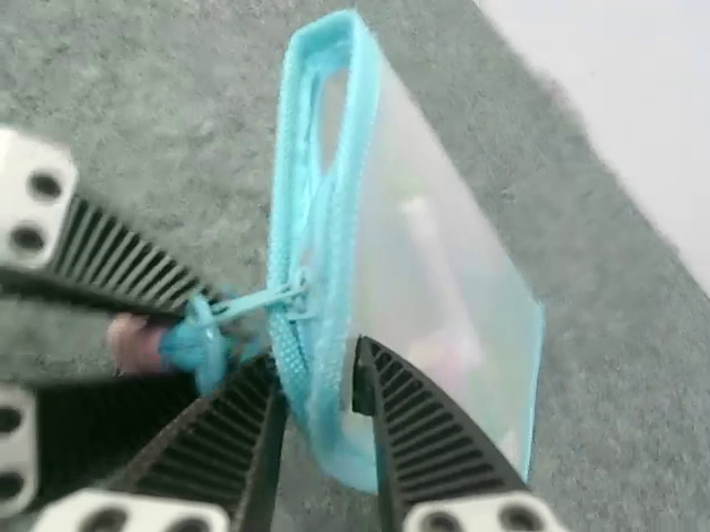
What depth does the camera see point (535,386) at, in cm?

29.4

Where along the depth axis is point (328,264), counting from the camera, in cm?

11.6

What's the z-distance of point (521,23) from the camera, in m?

0.426

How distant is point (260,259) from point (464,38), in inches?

10.8

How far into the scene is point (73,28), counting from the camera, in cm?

26.7

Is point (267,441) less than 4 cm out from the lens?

No

